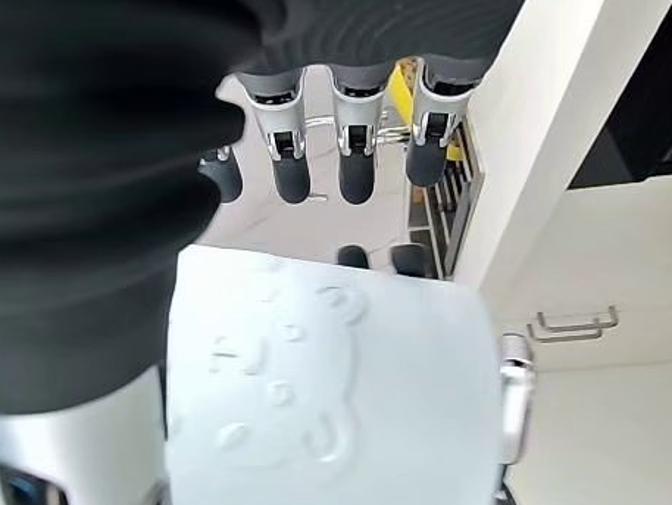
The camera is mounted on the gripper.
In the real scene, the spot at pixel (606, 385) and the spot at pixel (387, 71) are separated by 124cm, point to point.
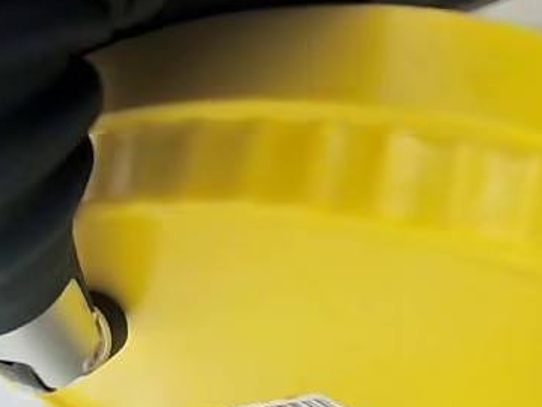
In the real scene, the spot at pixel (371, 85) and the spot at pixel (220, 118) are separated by 2cm, point to point.
